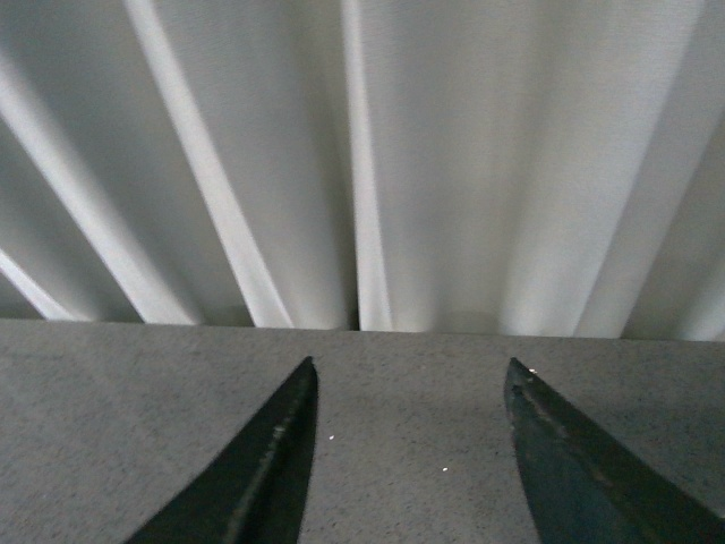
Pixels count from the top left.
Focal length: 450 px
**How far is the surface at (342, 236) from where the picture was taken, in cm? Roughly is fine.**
46 centimeters

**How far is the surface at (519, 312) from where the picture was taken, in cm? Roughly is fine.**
48 centimeters

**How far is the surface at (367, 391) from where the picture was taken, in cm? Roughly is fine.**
46 centimeters

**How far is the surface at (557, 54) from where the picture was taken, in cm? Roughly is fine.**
30 centimeters

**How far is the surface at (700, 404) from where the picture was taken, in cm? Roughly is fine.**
41 centimeters

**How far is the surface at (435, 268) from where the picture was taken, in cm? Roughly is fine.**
45 centimeters

